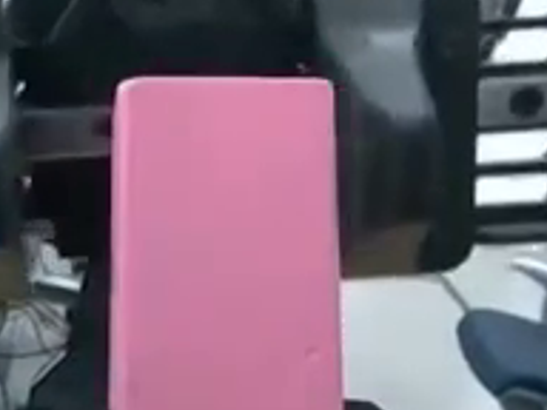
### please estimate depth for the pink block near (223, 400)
9.5 cm or so.

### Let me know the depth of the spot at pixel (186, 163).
Its depth is about 9.9 cm.

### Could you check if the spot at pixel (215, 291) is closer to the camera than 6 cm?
Nope

